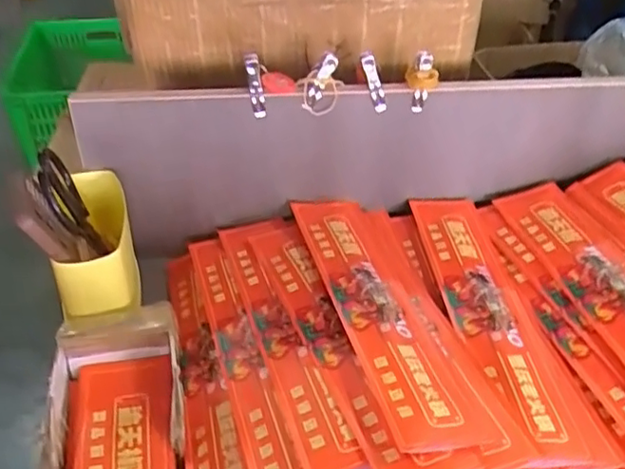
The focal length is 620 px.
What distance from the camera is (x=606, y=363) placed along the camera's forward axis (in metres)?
0.51

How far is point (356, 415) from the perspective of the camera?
45.7 centimetres

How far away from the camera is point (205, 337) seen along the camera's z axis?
1.906 ft

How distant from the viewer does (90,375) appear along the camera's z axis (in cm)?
54.5

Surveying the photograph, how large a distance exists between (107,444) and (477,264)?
380mm

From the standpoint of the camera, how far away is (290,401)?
0.48 meters

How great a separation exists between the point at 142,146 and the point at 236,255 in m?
0.16

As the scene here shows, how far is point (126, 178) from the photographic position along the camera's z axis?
2.332ft

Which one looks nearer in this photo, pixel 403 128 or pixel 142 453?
pixel 142 453

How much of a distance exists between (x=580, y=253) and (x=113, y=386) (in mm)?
455

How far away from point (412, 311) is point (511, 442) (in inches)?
5.81

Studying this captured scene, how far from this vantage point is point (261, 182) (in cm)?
70.0

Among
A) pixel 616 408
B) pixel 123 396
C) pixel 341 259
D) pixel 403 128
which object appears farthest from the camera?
pixel 403 128

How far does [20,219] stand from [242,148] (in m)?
0.25

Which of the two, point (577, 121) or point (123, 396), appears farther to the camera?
point (577, 121)

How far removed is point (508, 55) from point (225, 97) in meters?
0.56

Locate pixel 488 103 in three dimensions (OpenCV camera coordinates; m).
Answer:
(0.188, -0.140, 0.655)

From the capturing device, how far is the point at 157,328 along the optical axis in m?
0.55

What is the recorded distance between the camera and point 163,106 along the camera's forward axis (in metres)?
0.63

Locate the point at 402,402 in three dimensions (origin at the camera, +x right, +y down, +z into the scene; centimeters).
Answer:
(6.5, 12.2, 44.9)

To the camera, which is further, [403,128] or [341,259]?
[403,128]

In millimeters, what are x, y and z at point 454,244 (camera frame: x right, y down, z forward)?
(148, 10, 642)

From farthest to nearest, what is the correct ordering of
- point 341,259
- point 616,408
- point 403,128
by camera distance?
point 403,128
point 341,259
point 616,408
